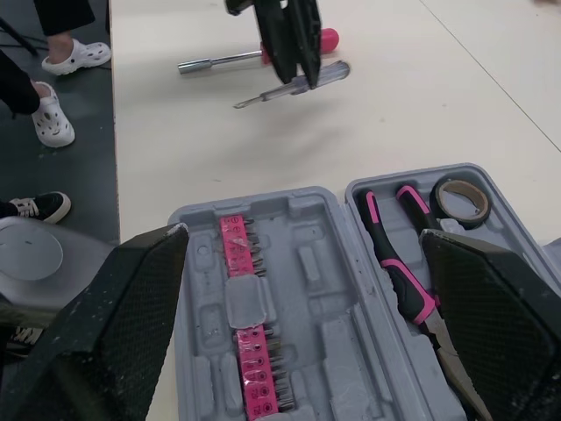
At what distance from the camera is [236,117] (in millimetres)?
315

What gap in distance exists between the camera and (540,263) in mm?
229

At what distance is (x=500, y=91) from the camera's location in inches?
13.82

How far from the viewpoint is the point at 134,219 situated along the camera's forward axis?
256 millimetres

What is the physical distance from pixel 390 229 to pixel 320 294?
72mm

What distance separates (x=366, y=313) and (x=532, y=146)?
240 millimetres

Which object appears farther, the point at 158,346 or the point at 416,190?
the point at 416,190

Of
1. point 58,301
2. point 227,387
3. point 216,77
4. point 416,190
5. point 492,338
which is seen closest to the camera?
point 492,338

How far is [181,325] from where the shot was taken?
0.20 m

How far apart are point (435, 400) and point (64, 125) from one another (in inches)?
50.46

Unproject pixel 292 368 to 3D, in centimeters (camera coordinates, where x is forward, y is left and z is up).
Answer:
(19.4, -0.6, -8.8)

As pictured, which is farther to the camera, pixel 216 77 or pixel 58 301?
pixel 216 77

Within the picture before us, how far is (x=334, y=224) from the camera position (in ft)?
0.78

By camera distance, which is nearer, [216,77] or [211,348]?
[211,348]

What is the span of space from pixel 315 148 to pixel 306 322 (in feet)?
0.49

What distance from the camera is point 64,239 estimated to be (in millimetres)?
327

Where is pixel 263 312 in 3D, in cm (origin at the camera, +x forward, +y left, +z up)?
(20.4, 1.1, -5.9)

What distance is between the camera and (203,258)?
23.3 cm

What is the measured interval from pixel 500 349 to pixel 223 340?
0.16 metres

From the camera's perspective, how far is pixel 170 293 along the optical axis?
86mm

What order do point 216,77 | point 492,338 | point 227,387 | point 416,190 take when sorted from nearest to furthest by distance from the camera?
point 492,338 → point 227,387 → point 416,190 → point 216,77

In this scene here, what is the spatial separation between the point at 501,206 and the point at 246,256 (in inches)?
7.58

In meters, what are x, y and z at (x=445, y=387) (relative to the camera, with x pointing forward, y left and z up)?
(0.191, -0.093, -0.098)
